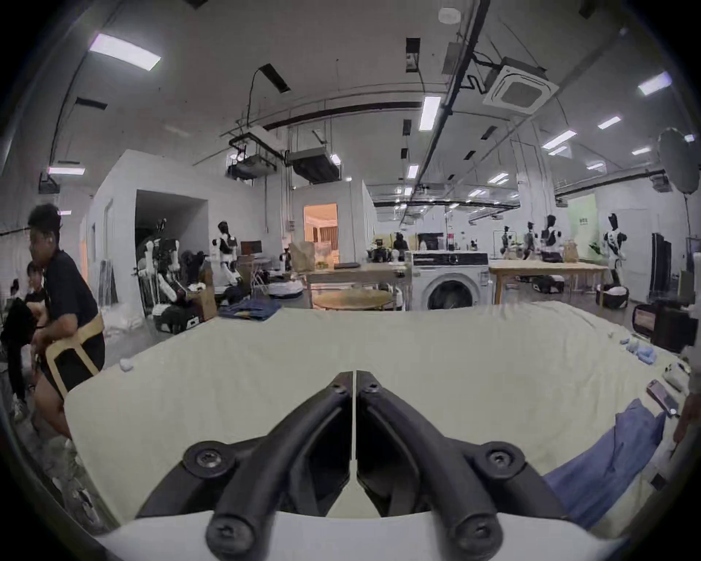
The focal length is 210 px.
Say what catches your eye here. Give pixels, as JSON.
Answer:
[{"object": "person", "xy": [65, 303]}, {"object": "shirt", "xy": [606, 459]}]

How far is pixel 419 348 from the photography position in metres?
0.603

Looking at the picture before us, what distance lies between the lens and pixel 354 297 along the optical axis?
6.378 ft

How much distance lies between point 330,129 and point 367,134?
142.7 cm

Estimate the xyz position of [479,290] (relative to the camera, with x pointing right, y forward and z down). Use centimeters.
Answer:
(94.0, 132.9, 7.2)

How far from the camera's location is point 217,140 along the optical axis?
14.081 ft

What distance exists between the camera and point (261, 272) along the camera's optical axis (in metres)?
4.068

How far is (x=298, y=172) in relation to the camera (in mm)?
5169

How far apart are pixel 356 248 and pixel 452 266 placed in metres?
5.157

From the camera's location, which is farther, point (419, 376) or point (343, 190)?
point (343, 190)

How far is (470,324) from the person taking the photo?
74.4cm

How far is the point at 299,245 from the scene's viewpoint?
62.27 inches

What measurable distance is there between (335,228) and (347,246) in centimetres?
93.7

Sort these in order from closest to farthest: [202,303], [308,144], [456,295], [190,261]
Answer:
[456,295] → [202,303] → [190,261] → [308,144]

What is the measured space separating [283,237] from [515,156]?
797.1cm

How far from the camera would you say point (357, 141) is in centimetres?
684.2

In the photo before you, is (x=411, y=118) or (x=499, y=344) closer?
(x=499, y=344)

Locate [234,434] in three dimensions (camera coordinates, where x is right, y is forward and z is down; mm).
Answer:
(-208, 267, 274)
